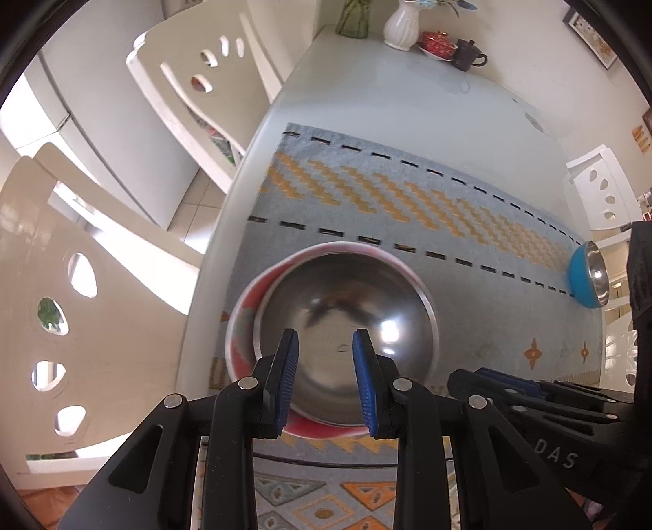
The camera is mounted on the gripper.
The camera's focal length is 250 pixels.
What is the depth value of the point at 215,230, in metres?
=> 0.229
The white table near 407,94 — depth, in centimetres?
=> 34.3
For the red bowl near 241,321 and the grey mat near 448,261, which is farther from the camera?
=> grey mat
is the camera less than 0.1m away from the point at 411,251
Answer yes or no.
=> no
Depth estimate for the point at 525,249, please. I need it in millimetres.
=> 269
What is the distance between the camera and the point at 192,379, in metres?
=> 0.183
